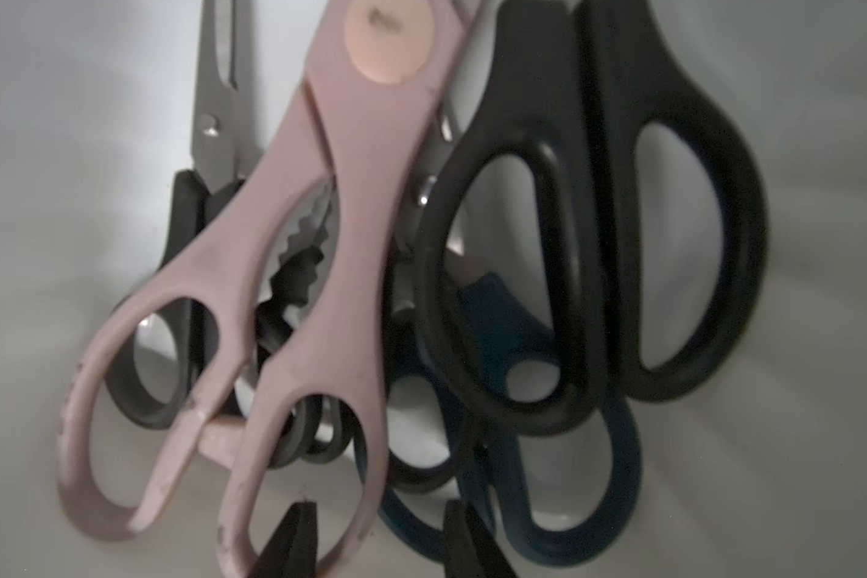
Q: Verify: width of the scissors at (587, 81) > 9 centimetres?
A: No.
